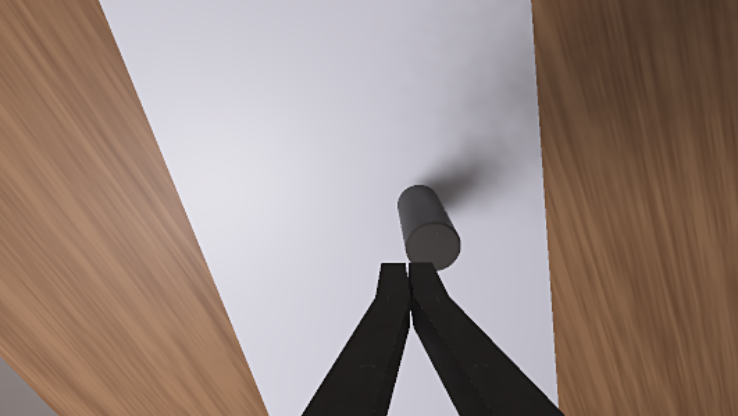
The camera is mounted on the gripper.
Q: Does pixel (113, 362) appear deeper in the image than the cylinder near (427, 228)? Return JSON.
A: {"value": true}
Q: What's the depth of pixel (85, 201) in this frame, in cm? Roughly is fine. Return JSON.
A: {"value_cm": 23}
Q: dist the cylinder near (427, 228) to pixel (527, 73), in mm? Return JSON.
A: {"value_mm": 112}
